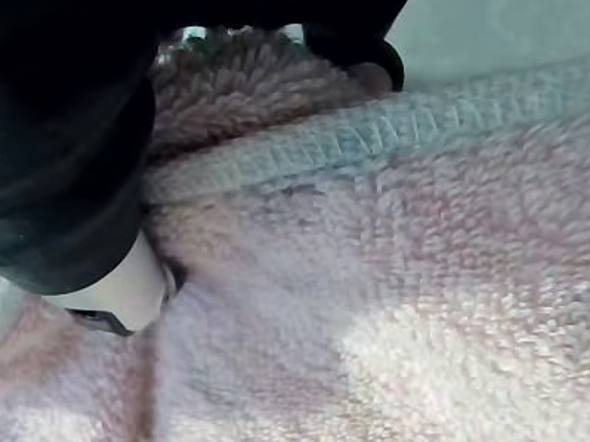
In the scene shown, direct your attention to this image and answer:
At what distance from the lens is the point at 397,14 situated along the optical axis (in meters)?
0.093

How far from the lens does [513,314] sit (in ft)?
0.285

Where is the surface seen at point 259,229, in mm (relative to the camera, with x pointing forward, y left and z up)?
(87, 7, -2)

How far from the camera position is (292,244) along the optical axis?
0.087m

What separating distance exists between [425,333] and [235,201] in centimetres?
4.4

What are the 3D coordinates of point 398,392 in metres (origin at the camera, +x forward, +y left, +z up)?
(0.098, -0.021, -0.036)

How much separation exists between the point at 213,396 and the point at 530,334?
62 mm

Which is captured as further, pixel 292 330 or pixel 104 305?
pixel 292 330

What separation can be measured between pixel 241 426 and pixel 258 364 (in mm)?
15

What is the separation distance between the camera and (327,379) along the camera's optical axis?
9.9cm

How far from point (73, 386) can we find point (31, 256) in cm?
5.0

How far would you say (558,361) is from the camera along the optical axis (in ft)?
0.285

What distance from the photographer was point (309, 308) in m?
0.093

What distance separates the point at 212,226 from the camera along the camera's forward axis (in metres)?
0.087

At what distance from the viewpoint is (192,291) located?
0.307 ft

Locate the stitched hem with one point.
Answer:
(386, 130)

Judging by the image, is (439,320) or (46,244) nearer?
(46,244)
